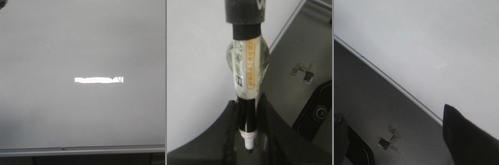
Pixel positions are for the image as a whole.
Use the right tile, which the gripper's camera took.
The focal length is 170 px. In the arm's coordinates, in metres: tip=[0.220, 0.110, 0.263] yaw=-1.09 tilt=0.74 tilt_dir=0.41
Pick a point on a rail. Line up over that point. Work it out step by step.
Rail: pixel (387, 77)
Spot straight below the gripper: (387, 144)
Gap right in the image ≈ -0.003 m
Gap up in the image ≈ 0.169 m
Image right, in the arm's axes = (cos(yaw), sin(yaw)) = (cos(-1.09), sin(-1.09)) = (0.462, -0.887)
Image up, in the arm's axes = (-sin(yaw), cos(yaw)) = (0.887, 0.462)
Move = gap right * image right + gap up * image up = -0.003 * (0.462, -0.887) + 0.169 * (0.887, 0.462) = (0.149, 0.081) m
Target = tip + move = (0.220, 0.110) + (0.149, 0.081) = (0.369, 0.191) m
Distance to move = sqrt(0.149^2 + 0.081^2) = 0.170 m
Already lined up (within 0.02 m)? 0.170 >= 0.02, so no
